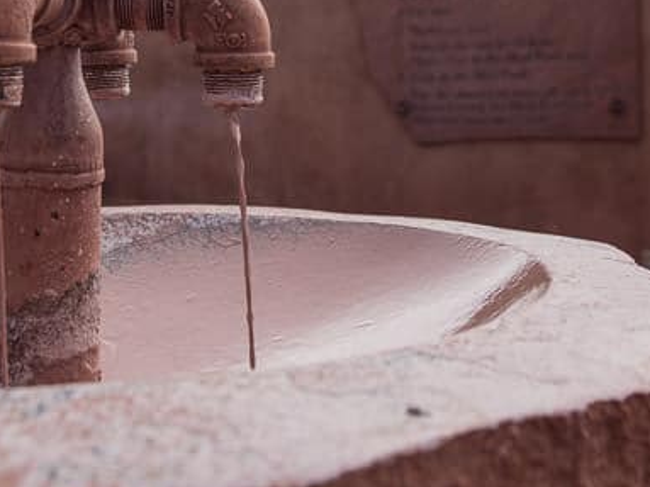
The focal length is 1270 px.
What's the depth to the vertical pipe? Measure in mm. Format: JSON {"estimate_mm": 752}
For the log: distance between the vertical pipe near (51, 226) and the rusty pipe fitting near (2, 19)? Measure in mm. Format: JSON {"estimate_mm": 166}
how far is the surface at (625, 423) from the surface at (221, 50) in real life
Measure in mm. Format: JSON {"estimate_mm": 311}
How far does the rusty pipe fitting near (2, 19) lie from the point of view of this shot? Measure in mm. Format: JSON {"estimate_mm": 632}
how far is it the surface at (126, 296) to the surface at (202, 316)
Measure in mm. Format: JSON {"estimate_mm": 67}
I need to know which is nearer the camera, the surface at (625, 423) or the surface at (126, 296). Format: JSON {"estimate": "surface at (625, 423)"}
